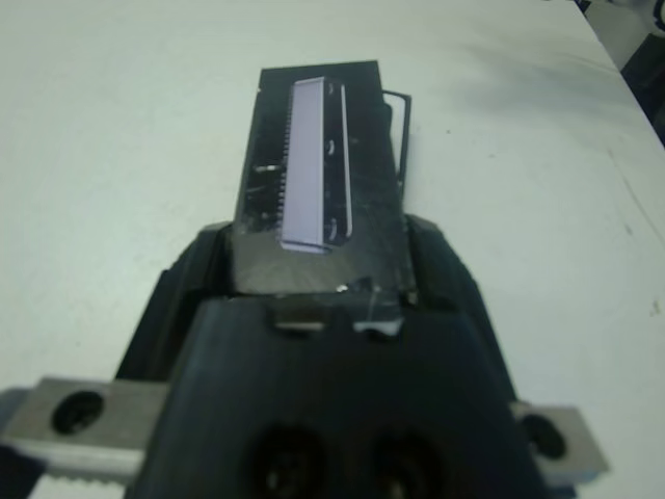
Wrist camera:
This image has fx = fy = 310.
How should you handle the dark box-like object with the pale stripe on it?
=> Grip it gently by its sides so you don't crush it.
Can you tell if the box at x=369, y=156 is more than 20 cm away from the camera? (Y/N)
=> N
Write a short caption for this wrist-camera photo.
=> Gripper at a dark box on a white table
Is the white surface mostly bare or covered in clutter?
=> Mostly bare
